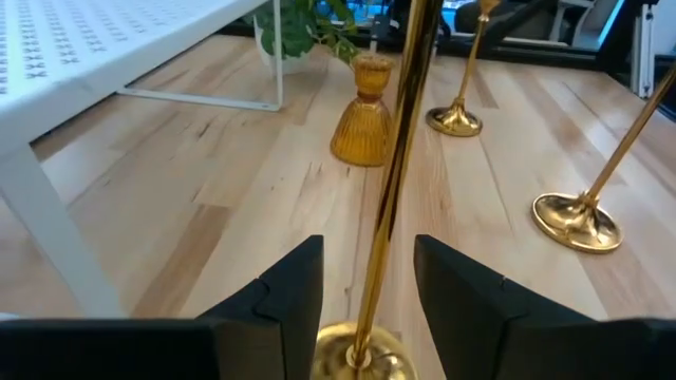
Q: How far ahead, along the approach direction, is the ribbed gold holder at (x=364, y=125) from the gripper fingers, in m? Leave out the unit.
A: 0.240
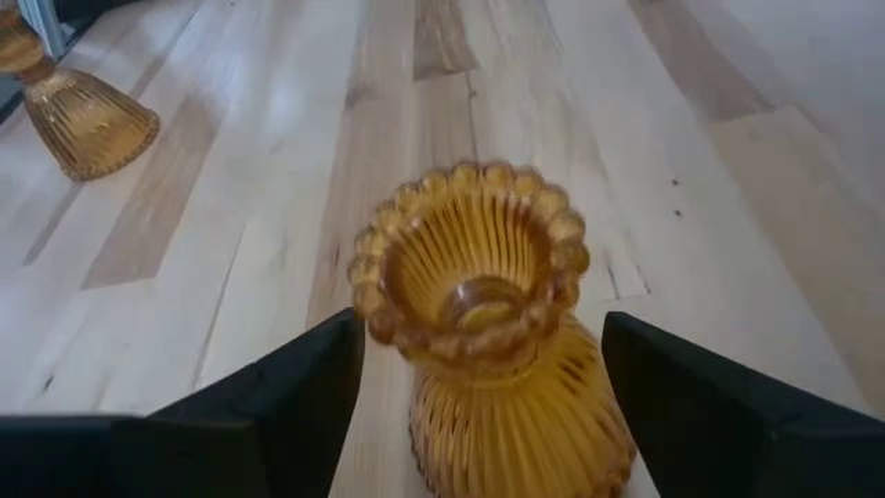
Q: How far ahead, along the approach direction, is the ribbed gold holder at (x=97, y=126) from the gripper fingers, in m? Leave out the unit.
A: 0.192
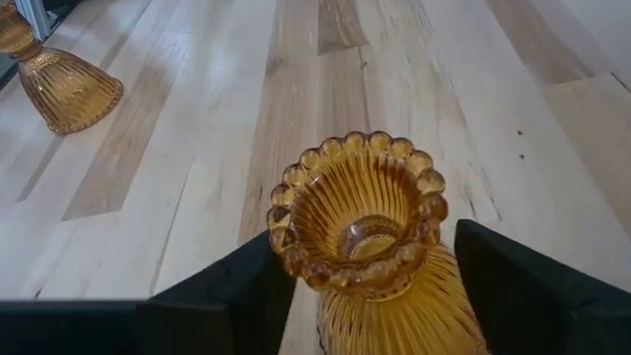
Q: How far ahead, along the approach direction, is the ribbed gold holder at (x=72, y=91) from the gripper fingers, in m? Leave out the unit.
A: 0.189
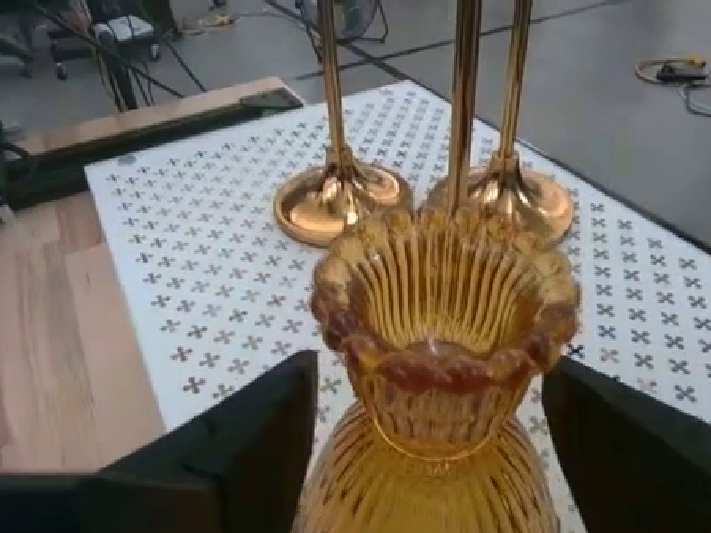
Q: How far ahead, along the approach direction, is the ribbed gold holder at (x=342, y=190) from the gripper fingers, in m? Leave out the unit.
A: 0.132
